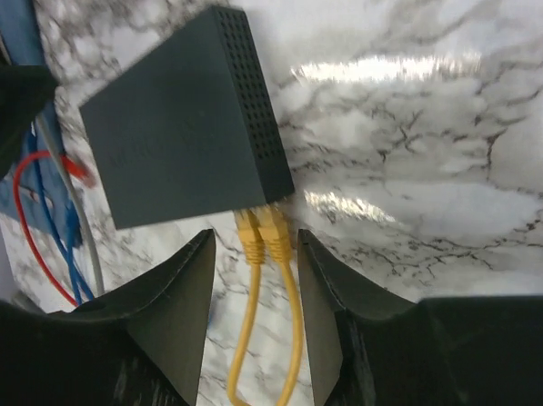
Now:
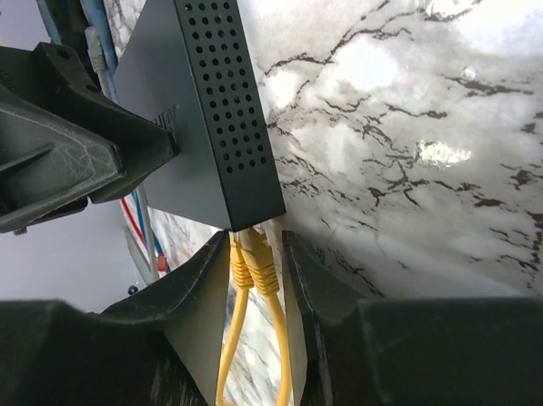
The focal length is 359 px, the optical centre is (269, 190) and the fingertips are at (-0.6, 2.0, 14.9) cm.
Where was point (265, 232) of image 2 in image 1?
[278, 210]
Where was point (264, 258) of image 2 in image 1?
[282, 230]
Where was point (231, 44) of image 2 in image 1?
[252, 65]
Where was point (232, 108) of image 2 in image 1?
[257, 111]
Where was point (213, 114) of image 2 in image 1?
[247, 114]
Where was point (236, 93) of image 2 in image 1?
[258, 100]
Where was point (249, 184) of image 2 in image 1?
[272, 168]
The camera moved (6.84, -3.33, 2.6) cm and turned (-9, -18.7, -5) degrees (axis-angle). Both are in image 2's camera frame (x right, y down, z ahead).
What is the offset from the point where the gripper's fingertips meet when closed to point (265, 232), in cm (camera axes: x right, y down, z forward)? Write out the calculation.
Match in image 1: (278, 210)
Lens distortion: small
Corrected for the turn = (278, 210) rotated by (9, 18.7, 5) degrees = (402, 159)
Parallax in x = 402 - 265 = 137 px
Pixels from centre = 402 - 269 = 133 px
Depth = (focal length * move right - pixels from centre * move ahead) / parallax = (359 * 6.84 - 133 * 2.6) / 137 = (2455.56 - 345.8) / 137 = 2109.76 / 137 = 15.4 cm
Right of the camera = (x - centre x) * depth / focal length = (265 - 269) * 15.4 / 359 = -0.2 cm
Down from the camera = (y - centre y) * depth / focal length = (232 - 190) * 15.4 / 359 = 1.8 cm
From the fingertips = (right, down, depth) - fingertips = (-0.2, 1.8, 15.4) - (-0.6, 2.0, 14.9) = (0.4, -0.2, 0.5) cm
Between the fingers? yes
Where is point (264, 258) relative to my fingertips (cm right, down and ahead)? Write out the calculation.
Match in image 1: (282, 230)
Lens distortion: small
Corrected for the turn = (282, 230) rotated by (9, 18.7, 5) degrees = (404, 180)
Parallax in x = 404 - 264 = 140 px
Pixels from centre = 404 - 269 = 135 px
Depth = (focal length * move right - pixels from centre * move ahead) / parallax = (359 * 6.84 - 135 * 2.6) / 140 = (2455.56 - 351) / 140 = 2104.56 / 140 = 15.0 cm
Right of the camera = (x - centre x) * depth / focal length = (264 - 269) * 15.0 / 359 = -0.2 cm
Down from the camera = (y - centre y) * depth / focal length = (258 - 190) * 15.0 / 359 = 2.8 cm
From the fingertips = (right, down, depth) - fingertips = (-0.2, 2.8, 15.0) - (-0.6, 2.0, 14.9) = (0.4, 0.8, 0.1) cm
Between the fingers? yes
